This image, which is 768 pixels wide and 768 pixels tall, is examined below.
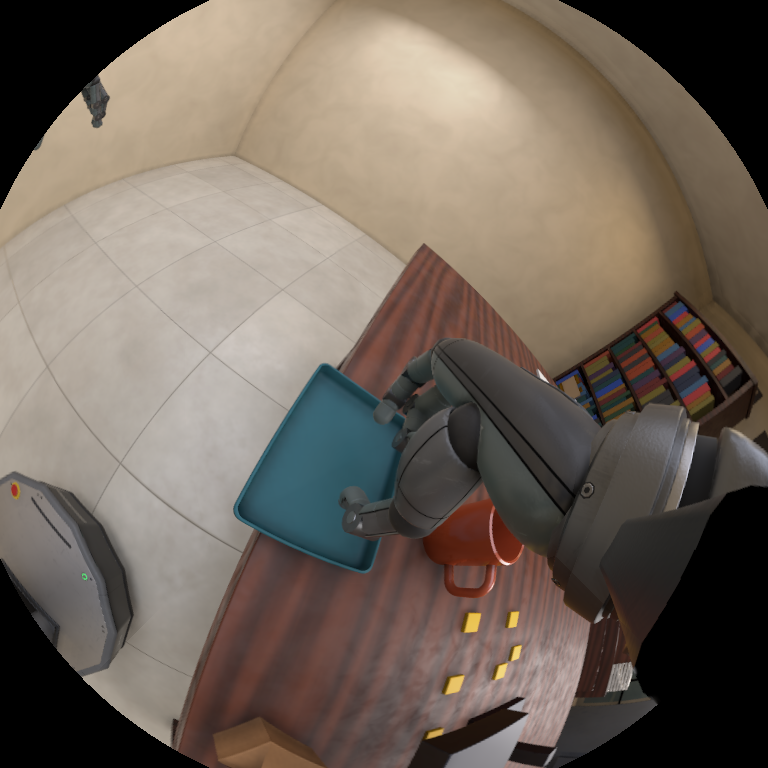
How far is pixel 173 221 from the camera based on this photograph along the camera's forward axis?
39.65 inches

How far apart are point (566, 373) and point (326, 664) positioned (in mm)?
3065

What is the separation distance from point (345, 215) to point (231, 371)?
2.156 m

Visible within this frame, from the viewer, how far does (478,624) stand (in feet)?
0.701

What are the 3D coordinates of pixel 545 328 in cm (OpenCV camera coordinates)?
(185.6, -63.8, 246.7)

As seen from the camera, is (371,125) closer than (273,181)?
Yes

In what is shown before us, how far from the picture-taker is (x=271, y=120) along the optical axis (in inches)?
57.88

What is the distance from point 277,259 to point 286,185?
59.21 inches

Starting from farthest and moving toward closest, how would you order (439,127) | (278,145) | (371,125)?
(278,145) > (371,125) > (439,127)

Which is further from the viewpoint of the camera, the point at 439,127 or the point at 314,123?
the point at 314,123

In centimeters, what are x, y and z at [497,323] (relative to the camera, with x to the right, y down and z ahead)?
(39.7, -21.2, 81.3)

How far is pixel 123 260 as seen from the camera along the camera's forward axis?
2.364 feet

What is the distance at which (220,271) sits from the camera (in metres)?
1.105

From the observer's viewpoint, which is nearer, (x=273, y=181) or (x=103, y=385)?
(x=103, y=385)

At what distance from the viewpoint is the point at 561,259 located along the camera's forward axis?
189.4 centimetres

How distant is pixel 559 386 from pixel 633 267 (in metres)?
1.655

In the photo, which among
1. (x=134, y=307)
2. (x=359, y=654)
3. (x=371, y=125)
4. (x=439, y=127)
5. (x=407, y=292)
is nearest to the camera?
(x=359, y=654)

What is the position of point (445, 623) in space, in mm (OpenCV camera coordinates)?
(74, 289, 204)

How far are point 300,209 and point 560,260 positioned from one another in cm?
257.3

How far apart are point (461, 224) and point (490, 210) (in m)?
0.324

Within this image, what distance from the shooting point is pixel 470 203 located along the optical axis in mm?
1848

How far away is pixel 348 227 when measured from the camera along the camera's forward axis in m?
2.204

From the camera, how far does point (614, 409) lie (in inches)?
61.94
